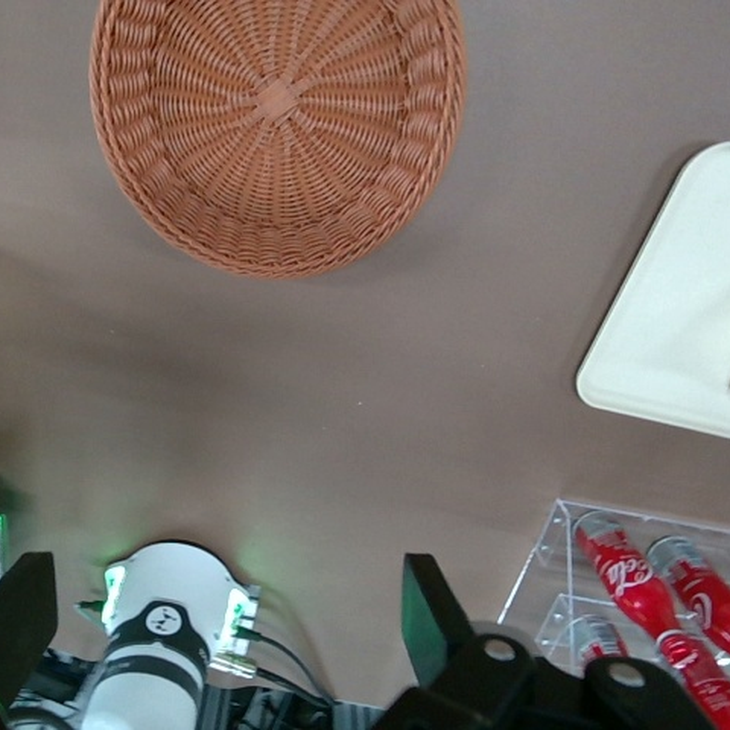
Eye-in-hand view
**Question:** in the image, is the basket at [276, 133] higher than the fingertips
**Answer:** Yes.

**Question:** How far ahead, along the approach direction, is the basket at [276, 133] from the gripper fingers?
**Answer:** I'd say 38.7 cm.

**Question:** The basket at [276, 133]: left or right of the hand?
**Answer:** I'd say right.

